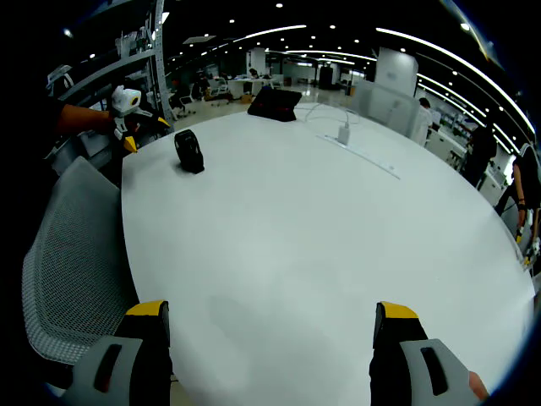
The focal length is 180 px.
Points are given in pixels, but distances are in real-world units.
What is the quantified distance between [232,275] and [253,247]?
47 mm

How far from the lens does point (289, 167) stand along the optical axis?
1.220 feet

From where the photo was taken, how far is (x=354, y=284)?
0.647ft

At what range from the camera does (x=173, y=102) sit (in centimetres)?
293.4

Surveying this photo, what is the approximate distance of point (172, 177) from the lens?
34.9cm

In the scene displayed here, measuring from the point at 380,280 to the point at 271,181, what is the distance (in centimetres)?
25.2

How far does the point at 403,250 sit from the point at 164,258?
1.197ft

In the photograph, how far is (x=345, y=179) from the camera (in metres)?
0.349

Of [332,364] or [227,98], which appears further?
[227,98]

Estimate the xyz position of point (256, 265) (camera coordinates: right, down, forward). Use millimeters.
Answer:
(-20, 62, 217)

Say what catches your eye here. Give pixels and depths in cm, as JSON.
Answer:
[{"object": "tape measure", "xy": [188, 151], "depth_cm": 34.1}]

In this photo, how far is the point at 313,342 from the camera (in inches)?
5.96

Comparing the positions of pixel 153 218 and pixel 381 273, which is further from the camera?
pixel 153 218

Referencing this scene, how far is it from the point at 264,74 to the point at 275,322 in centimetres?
534.0

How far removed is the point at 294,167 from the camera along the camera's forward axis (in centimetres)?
37.2

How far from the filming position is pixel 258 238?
0.244 metres

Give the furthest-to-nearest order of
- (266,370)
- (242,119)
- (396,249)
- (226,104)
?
1. (226,104)
2. (242,119)
3. (396,249)
4. (266,370)

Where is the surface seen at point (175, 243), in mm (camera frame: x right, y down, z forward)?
(-143, 40, 234)
